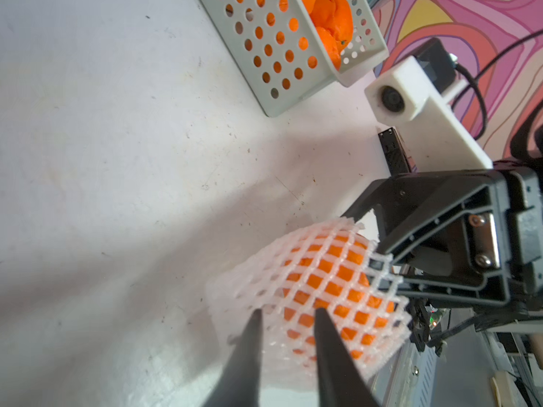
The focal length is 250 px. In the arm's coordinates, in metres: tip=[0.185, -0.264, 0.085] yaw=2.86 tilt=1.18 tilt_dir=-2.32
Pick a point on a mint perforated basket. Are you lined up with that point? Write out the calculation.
Mint perforated basket: pixel (252, 2)
Spot straight below the gripper: (195, 324)
Error right in the image ~ -0.021 m (measured parallel to the ground, though from here the point appears right of the landing spot)
Error up in the image ~ 0.210 m
Image right, in the arm's axes = (cos(yaw), sin(yaw)) = (cos(2.86), sin(2.86)) = (-0.961, 0.278)
Image up, in the arm's axes = (-sin(yaw), cos(yaw)) = (-0.278, -0.961)
Move = error right * image right + error up * image up = -0.021 * (-0.961, 0.278) + 0.210 * (-0.278, -0.961) = (-0.038, -0.208) m
Target = tip + move = (0.185, -0.264) + (-0.038, -0.208) = (0.147, -0.472) m
Length of the move = sqrt((-0.038)**2 + (-0.208)**2) = 0.211 m
Lined up (within 0.02 m)? 0.211 >= 0.02, so no
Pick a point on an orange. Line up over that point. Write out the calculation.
Orange: pixel (330, 15)
Spot straight below the gripper: (195, 324)
Error right in the image ~ 0.077 m
Error up in the image ~ 0.309 m
Image right, in the arm's axes = (cos(yaw), sin(yaw)) = (cos(2.86), sin(2.86)) = (-0.961, 0.278)
Image up, in the arm's axes = (-sin(yaw), cos(yaw)) = (-0.278, -0.961)
Move = error right * image right + error up * image up = 0.077 * (-0.961, 0.278) + 0.309 * (-0.278, -0.961) = (-0.160, -0.276) m
Target = tip + move = (0.185, -0.264) + (-0.160, -0.276) = (0.025, -0.540) m
Length of the move = sqrt((-0.160)**2 + (-0.276)**2) = 0.319 m
Lined up to begin with (within 0.02 m)? 0.319 >= 0.02, so no
